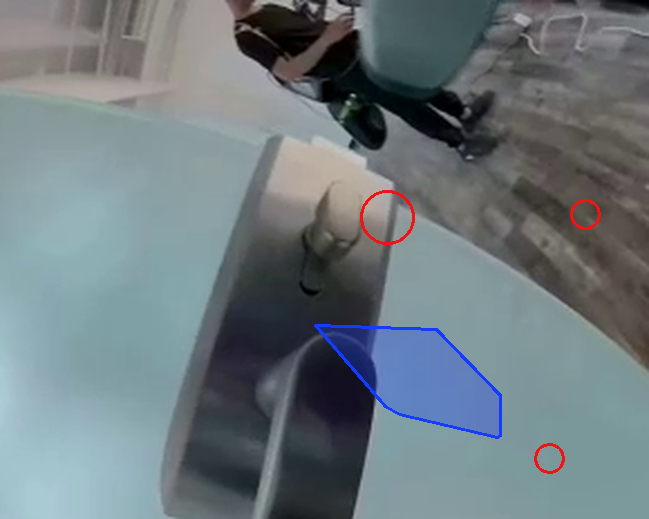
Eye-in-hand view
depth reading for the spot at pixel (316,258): 0.13 m
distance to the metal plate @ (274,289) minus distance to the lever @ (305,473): 0.06 m
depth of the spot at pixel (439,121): 1.85 m
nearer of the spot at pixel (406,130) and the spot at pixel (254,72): the spot at pixel (406,130)
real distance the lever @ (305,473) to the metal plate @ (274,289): 0.07 m
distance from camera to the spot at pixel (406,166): 2.84 m
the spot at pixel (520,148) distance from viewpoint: 1.63 m
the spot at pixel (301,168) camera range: 0.15 m
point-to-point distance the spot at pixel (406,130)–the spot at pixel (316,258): 3.27 m
